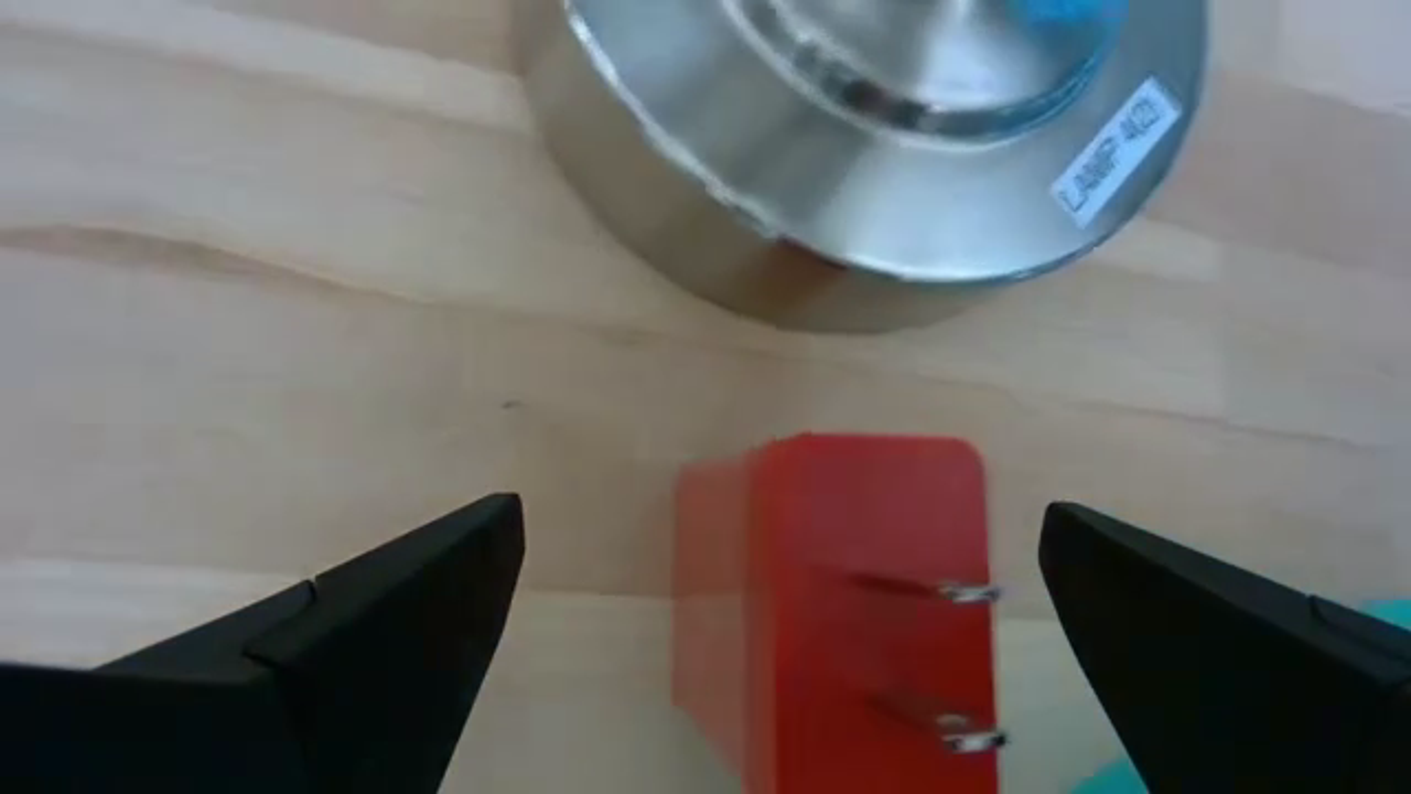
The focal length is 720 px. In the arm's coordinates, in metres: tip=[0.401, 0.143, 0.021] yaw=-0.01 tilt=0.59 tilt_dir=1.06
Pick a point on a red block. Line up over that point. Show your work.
Red block: pixel (849, 585)
Going straight down, the gripper lands at: (778, 528)
Error right in the picture ≈ -0.004 m
Error up in the picture ≈ -0.006 m
Picture right, in the arm's axes = (cos(yaw), sin(yaw)) = (cos(-0.01), sin(-0.01)) = (1.000, -0.010)
Picture up, in the arm's axes = (-sin(yaw), cos(yaw)) = (0.010, 1.000)
Move = error right × picture right + error up × picture up = -0.004 × (1.000, -0.010) + (-0.006) × (0.010, 1.000) = (-0.004, -0.006) m
New position = tip + move = (0.401, 0.143) + (-0.004, -0.006) = (0.397, 0.137) m
Distance to move = √((-0.004)² + (-0.006)²) = 0.007 m
Lined up before the move (within 0.02 m)? 0.007 < 0.02, so yes
